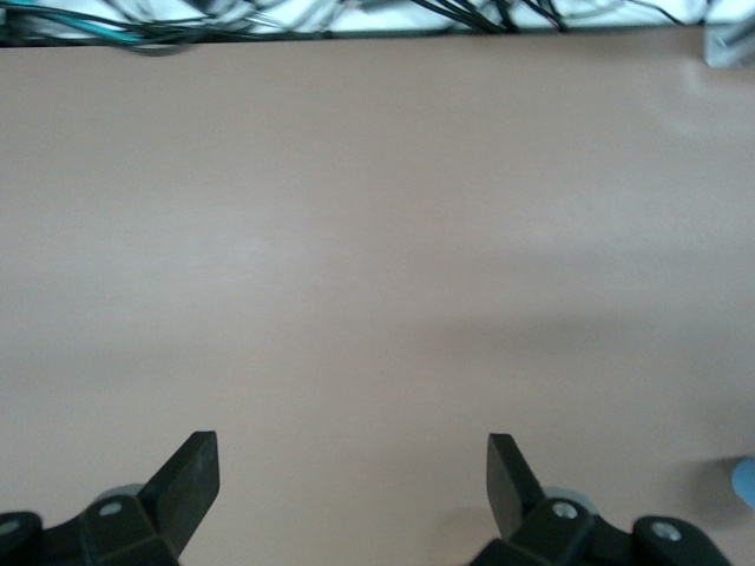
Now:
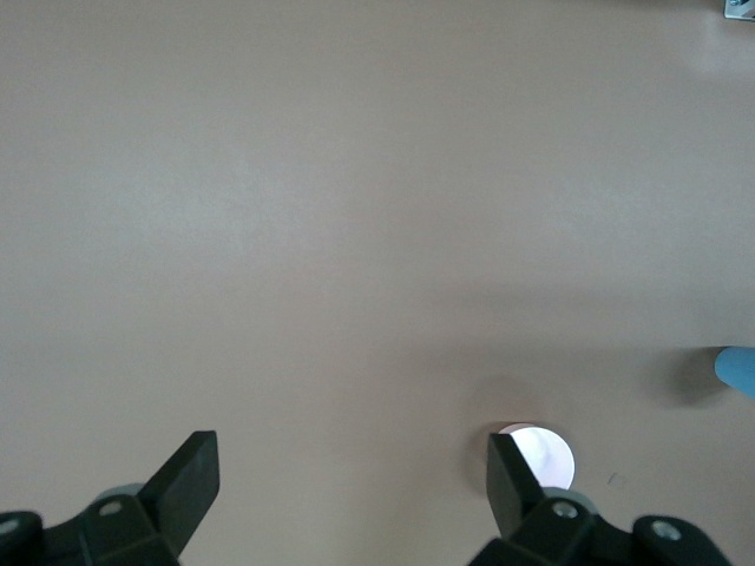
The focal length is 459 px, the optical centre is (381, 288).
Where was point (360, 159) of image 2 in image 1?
[279, 265]
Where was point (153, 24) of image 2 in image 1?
[25, 124]
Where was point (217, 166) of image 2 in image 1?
[112, 284]
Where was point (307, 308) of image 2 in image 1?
[229, 442]
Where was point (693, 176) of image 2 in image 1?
[686, 256]
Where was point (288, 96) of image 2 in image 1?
[189, 196]
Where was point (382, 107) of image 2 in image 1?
[301, 202]
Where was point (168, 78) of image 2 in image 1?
[47, 185]
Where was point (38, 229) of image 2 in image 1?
out of view
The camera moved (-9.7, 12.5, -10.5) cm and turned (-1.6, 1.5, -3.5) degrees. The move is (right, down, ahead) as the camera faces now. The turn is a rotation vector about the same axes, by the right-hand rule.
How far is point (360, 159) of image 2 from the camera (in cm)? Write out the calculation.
Same point in image 1: (279, 265)
Lens distortion: small
With the camera's turn undone = (279, 265) rotated by (1.6, -1.5, 3.5) degrees = (268, 245)
Parallax in x = 268 − 360 = -92 px
Pixels from centre = 268 − 381 = -113 px
Depth = (focal length × move right − pixels from centre × move ahead) / parallax = (459 × (-9.7) − (-113) × (-10.5)) / (-92) = (-4452.3 − 1186.5) / (-92) = -5638.8 / (-92) = 61.3 cm
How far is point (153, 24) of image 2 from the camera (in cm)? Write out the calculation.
Same point in image 1: (25, 124)
Lens distortion: small
With the camera's turn undone = (25, 124) rotated by (1.6, -1.5, 3.5) degrees = (13, 83)
Parallax in x = 13 − 153 = -140 px
Pixels from centre = 13 − 381 = -368 px
Depth = (focal length × move right − pixels from centre × move ahead) / parallax = (459 × (-9.7) − (-368) × (-10.5)) / (-140) = (-4452.3 − 3864) / (-140) = -8316.3 / (-140) = 59.4 cm
